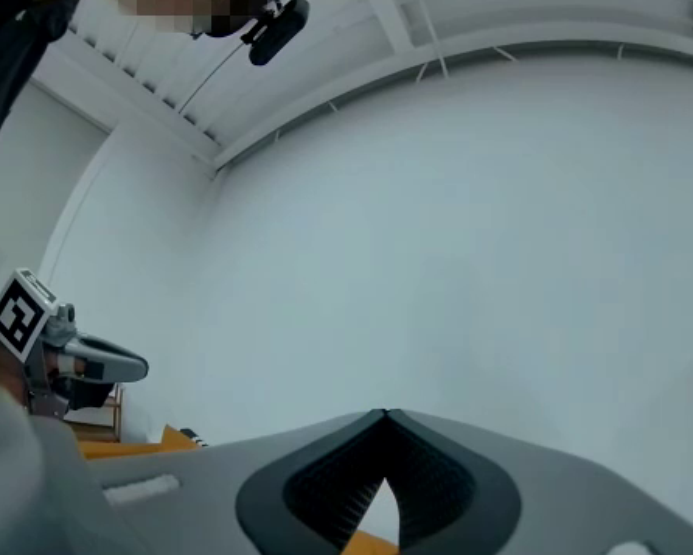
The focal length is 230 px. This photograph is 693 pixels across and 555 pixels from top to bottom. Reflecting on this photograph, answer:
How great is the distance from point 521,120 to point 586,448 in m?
1.059

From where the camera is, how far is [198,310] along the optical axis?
139.9 centimetres

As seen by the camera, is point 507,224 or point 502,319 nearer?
point 502,319

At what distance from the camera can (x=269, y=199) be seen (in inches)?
52.94

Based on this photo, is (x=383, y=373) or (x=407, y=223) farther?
(x=407, y=223)

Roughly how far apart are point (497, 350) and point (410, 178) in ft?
2.188

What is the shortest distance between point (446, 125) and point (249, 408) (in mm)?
1417

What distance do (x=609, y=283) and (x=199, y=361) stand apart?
1757 mm

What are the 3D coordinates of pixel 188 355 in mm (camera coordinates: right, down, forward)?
(-982, 447, 1308)

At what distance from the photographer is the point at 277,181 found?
1387mm

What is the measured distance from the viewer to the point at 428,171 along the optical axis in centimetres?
79.0

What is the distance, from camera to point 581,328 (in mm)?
363

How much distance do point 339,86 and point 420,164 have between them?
84.3 cm

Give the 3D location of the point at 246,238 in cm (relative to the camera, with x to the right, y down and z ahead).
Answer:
(-57.2, -22.3, 133.2)

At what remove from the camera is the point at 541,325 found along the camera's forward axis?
42.5cm

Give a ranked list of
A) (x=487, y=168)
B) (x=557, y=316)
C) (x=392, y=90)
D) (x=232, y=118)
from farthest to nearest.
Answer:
(x=232, y=118), (x=392, y=90), (x=487, y=168), (x=557, y=316)

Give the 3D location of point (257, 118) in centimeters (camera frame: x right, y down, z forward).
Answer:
(-73.2, -123.2, 167.7)

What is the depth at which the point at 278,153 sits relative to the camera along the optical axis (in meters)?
1.553

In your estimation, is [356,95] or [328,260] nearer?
[328,260]

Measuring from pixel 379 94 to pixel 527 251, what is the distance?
126.5 cm

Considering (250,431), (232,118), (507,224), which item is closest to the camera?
(507,224)

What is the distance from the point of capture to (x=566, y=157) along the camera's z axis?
50.7 centimetres

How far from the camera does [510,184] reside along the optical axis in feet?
1.946
